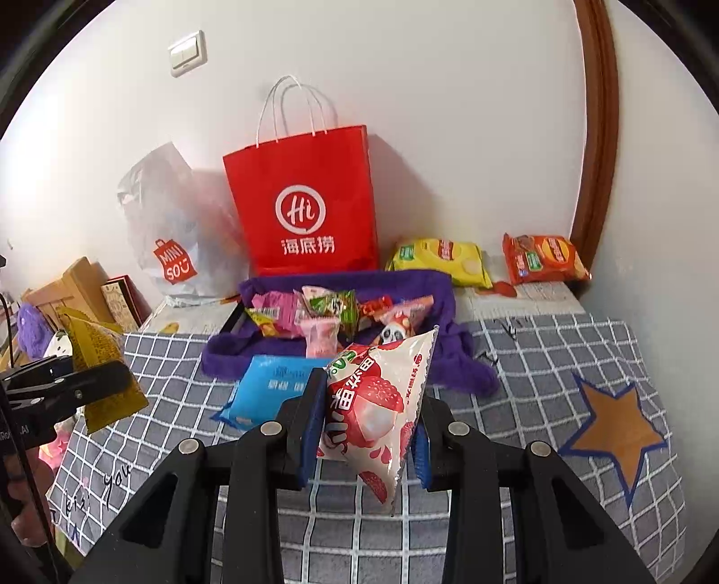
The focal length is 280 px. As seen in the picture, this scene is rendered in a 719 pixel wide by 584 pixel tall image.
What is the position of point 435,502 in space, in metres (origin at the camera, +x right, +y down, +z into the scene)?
(0.064, 0.181, 0.205)

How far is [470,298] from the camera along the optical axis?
44.3 centimetres

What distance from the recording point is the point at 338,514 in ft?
0.664

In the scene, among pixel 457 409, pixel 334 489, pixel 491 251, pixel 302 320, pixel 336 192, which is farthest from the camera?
pixel 491 251

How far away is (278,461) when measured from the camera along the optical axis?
0.070 meters

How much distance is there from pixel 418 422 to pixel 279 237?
0.431 meters

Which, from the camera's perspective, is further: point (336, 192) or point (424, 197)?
point (424, 197)

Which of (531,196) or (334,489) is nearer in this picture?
(334,489)

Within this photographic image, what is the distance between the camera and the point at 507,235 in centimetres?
51.9

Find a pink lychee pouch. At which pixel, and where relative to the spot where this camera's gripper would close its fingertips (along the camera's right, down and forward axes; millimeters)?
(377, 404), offset (3, 0, -31)

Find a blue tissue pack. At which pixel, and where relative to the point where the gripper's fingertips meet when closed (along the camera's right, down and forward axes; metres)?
(269,387), offset (-0.099, 0.045, 0.133)

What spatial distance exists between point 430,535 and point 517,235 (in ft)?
1.863

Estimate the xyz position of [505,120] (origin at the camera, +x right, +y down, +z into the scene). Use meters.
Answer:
(0.256, -0.342, 0.377)

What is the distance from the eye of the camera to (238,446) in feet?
0.221

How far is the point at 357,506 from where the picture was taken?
20.9 centimetres

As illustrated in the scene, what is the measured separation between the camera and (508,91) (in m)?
0.339

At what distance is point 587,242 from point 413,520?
24.68 inches

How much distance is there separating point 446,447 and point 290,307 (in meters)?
0.322

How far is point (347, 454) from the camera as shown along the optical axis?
0.097 metres
